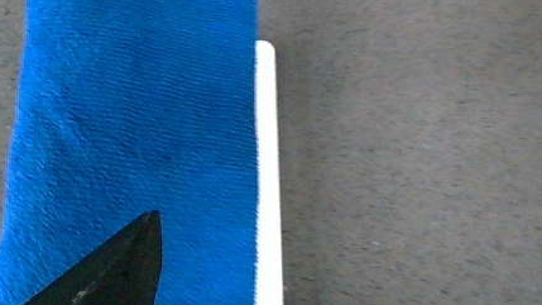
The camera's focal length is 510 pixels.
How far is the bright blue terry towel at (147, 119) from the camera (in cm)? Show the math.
Physical size ≈ 9.5 cm
Edges: (16, 116), (253, 122)
Size in pixels = √((253 − 16)² + (122 − 116)²) = 237 px
Depth = focal length × physical size ÷ size in pixels = 510 × 9.5 ÷ 237 = 20.4 cm
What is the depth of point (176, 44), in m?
0.23
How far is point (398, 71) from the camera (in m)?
0.39
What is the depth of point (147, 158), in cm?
20.5
